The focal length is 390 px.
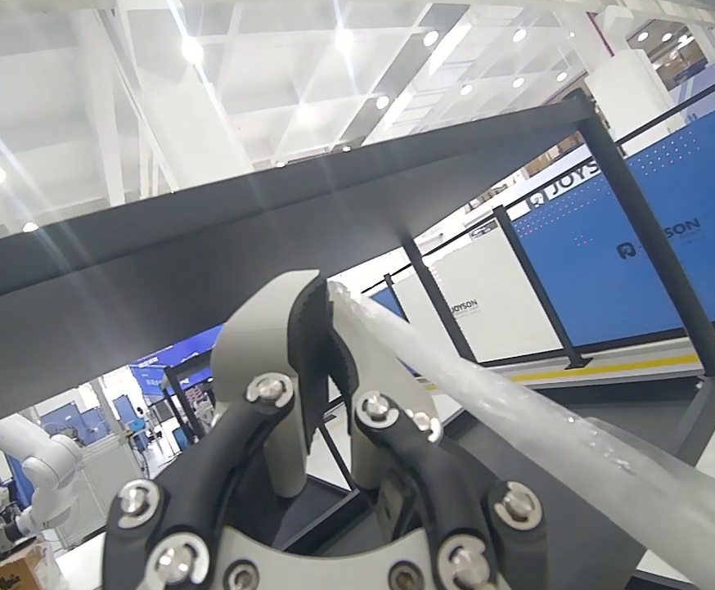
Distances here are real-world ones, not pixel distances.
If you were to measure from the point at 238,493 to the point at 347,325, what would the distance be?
0.052 metres

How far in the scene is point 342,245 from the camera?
413 millimetres

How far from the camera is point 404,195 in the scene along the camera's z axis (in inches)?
13.89

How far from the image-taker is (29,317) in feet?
0.598

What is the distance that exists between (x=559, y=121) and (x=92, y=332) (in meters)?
0.463

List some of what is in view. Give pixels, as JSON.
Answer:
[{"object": "long clear strip", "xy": [568, 438]}]

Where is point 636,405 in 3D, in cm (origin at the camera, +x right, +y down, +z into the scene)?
(33.5, 13.3, 48.2)

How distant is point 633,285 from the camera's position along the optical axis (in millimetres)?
2195

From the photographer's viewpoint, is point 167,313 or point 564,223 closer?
point 167,313

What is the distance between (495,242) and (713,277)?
1169 millimetres

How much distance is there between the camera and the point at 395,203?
1.181 feet

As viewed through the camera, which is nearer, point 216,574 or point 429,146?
point 216,574

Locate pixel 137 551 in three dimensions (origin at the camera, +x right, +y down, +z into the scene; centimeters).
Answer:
(-3.7, 4.4, 6.1)

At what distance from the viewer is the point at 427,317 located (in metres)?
3.384

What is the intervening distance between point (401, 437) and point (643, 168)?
8.003ft

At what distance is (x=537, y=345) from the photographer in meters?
2.759

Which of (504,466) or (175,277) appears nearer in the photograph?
(175,277)

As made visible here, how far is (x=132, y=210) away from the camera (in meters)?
0.182
